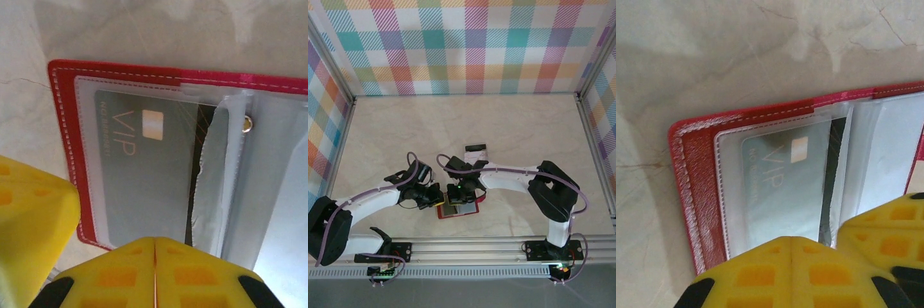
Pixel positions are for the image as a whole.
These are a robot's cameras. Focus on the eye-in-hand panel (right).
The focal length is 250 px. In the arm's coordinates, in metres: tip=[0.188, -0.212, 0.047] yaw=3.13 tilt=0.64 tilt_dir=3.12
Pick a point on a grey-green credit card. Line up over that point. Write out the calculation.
Grey-green credit card: pixel (780, 186)
Going straight down, the gripper lands at: (756, 214)
Error right in the picture: about 0.013 m
Error up in the picture: about 0.010 m
Picture right, in the arm's axes = (cos(yaw), sin(yaw)) = (cos(3.13), sin(3.13)) = (-1.000, 0.012)
Picture up, in the arm's axes = (-sin(yaw), cos(yaw)) = (-0.012, -1.000)
Move = error right * picture right + error up * picture up = 0.013 * (-1.000, 0.012) + 0.010 * (-0.012, -1.000) = (-0.013, -0.010) m
Goal = tip + move = (0.188, -0.212) + (-0.013, -0.010) = (0.175, -0.222) m
Length of the move = sqrt((-0.013)^2 + (-0.010)^2) = 0.016 m
Lined up before moving (within 0.02 m)? 0.016 < 0.02, so yes
